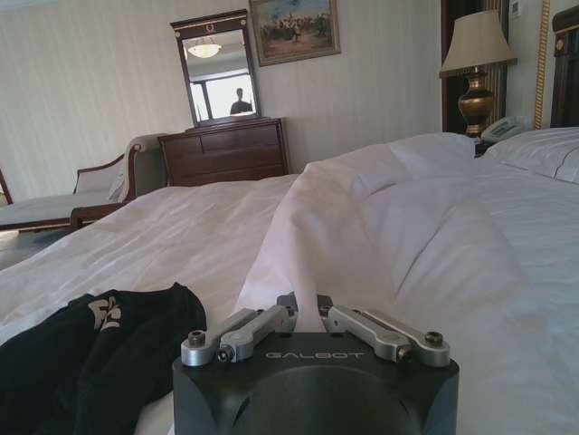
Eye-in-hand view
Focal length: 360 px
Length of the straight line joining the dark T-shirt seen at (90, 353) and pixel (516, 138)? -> It comes to 1.776 m.
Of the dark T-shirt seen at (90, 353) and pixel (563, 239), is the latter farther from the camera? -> Yes
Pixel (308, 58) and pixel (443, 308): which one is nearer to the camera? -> Pixel (443, 308) is in front.
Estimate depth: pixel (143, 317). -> The depth is 0.566 m.
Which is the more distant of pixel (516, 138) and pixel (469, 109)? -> The more distant is pixel (469, 109).
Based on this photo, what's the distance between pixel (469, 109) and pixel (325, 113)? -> I'd say 1.563 m.
